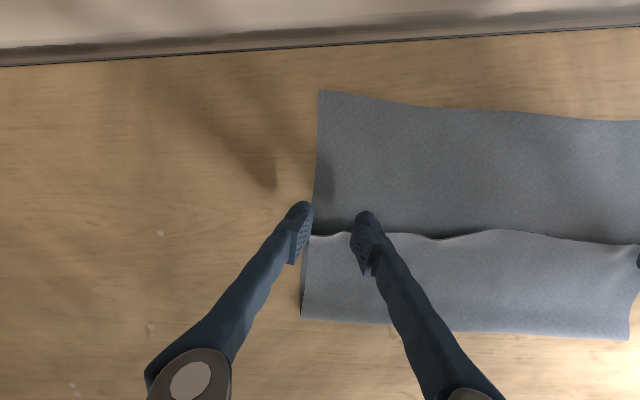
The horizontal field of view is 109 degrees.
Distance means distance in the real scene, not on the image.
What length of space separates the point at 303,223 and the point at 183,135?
0.125m

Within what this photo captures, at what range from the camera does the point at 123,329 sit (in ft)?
0.793

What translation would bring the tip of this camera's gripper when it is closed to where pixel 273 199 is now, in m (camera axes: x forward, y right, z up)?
(0.020, -0.049, 0.020)

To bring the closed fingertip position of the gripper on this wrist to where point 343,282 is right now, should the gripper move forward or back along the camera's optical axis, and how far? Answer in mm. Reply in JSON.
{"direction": "forward", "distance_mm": 36}

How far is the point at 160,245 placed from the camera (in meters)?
0.212

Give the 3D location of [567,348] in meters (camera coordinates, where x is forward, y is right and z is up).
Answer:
(0.227, 0.244, -0.147)

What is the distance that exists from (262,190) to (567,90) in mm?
238

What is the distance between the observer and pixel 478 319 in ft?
0.696

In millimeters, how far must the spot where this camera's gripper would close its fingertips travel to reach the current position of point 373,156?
64

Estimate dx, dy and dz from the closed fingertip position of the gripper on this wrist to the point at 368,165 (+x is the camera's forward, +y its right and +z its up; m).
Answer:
(0.008, 0.030, 0.047)

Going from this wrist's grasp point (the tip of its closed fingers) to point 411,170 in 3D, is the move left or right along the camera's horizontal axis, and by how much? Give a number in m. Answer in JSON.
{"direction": "right", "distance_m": 0.064}

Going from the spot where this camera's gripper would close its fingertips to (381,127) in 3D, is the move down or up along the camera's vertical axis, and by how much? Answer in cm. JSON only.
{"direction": "up", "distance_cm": 7.5}

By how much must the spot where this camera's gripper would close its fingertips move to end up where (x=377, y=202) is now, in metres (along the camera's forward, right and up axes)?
(0.017, 0.039, 0.017)

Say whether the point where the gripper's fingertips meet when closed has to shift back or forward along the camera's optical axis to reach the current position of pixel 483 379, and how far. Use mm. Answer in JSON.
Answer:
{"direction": "back", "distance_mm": 103}

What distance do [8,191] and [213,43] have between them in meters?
0.224

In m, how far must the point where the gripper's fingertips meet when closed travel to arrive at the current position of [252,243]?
0.080

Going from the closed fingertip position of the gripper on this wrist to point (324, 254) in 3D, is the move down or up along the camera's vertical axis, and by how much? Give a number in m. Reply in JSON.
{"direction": "down", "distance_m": 0.029}

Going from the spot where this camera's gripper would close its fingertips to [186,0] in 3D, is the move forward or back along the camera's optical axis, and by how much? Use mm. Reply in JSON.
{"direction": "back", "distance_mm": 44}

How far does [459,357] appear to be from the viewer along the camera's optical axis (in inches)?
3.06

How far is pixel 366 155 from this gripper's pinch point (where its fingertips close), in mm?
61
